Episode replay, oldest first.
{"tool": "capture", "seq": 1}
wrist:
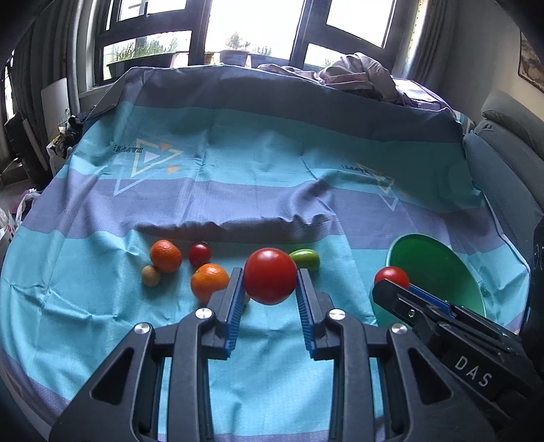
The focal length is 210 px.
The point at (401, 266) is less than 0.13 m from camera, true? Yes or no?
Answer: no
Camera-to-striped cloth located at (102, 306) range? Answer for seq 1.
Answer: 0.162 m
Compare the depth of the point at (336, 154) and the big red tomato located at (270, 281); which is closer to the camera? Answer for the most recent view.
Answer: the big red tomato located at (270, 281)
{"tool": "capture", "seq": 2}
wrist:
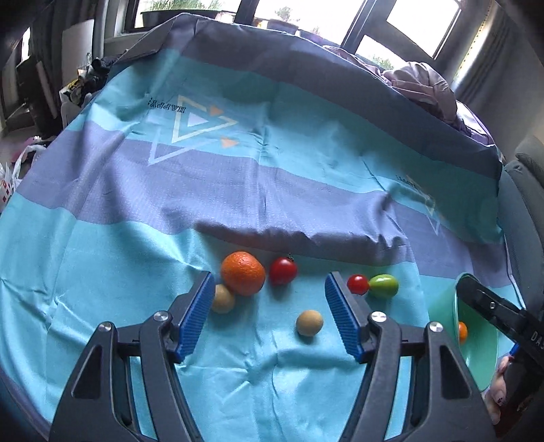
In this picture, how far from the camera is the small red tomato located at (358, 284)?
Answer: 0.222 m
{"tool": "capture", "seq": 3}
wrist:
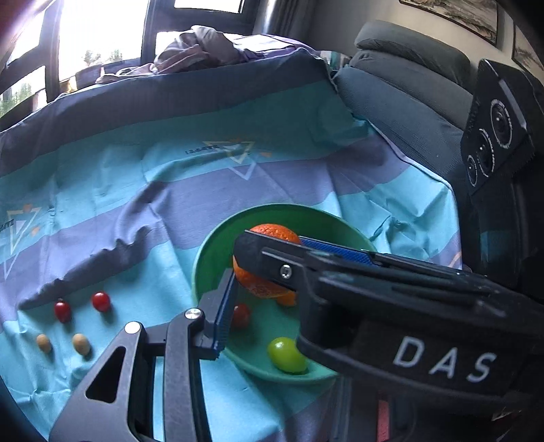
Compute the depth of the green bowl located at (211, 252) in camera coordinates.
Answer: 0.211 m
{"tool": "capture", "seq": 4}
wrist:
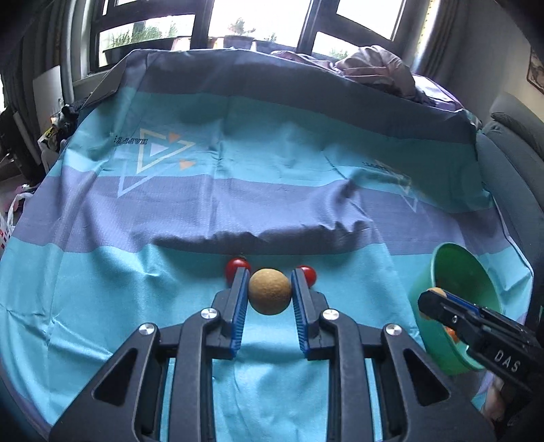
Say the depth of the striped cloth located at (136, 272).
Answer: 0.171 m
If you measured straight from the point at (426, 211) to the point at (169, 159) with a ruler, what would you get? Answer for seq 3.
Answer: 0.638 m
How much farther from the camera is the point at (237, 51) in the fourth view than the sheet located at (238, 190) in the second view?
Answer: 0.133 m
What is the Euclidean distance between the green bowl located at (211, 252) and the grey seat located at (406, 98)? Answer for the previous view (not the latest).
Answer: 0.810 m
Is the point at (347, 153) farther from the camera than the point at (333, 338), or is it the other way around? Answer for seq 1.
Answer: the point at (347, 153)
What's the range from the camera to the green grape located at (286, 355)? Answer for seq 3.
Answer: 0.172 m
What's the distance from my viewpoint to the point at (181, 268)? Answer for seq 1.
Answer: 0.248 m
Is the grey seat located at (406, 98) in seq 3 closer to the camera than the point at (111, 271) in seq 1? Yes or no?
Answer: no
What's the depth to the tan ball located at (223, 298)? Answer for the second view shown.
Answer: 0.169 m
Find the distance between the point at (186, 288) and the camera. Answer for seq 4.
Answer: 0.206 m
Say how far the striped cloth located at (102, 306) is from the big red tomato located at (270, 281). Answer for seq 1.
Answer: 0.210 m
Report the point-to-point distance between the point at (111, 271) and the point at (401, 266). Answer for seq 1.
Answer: 0.406 m
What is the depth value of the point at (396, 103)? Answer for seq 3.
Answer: 0.552 m
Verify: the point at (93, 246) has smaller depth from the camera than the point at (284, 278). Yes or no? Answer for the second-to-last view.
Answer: no
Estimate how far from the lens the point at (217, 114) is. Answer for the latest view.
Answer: 0.415 m
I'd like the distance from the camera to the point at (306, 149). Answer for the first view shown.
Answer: 0.528 m
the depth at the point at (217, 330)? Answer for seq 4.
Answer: 0.073 m
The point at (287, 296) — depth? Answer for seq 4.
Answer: 0.108 m
